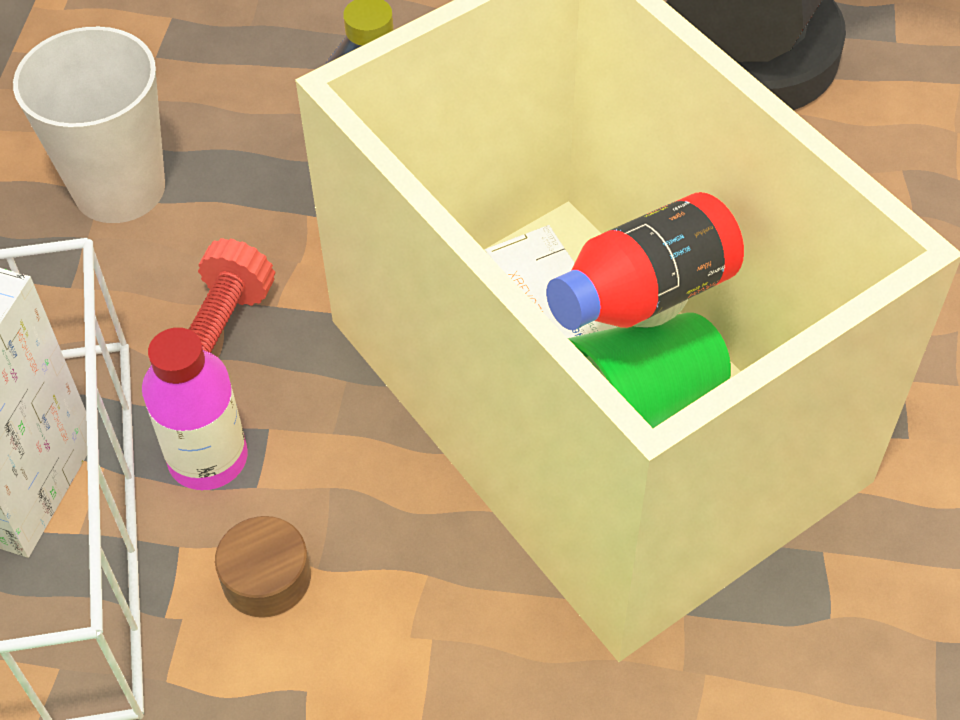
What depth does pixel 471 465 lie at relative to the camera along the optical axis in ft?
2.971

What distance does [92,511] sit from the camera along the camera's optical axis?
0.792m

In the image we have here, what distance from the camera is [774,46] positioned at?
1.045 metres

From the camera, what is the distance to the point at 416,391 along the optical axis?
923 mm

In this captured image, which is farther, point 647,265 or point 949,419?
point 949,419

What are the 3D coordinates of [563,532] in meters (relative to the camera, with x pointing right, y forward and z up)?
(0.046, 0.827, -0.094)

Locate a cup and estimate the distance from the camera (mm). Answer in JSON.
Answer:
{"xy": [90, 89], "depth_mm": 1040}

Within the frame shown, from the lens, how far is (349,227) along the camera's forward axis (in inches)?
34.32

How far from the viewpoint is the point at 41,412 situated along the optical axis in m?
0.870

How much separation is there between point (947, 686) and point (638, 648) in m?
0.173

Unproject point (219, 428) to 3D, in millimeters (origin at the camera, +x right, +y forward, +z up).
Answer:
(-152, 885, -40)

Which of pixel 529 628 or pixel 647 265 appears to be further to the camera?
pixel 529 628

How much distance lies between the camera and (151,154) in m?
1.018

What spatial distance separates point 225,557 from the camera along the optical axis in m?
0.870

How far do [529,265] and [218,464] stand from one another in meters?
0.235

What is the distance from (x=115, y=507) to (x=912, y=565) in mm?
464

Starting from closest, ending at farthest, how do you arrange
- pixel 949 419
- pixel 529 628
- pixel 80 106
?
1. pixel 529 628
2. pixel 949 419
3. pixel 80 106

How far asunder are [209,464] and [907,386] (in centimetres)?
40.7

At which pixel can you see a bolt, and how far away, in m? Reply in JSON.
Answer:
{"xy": [229, 285], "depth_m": 0.979}
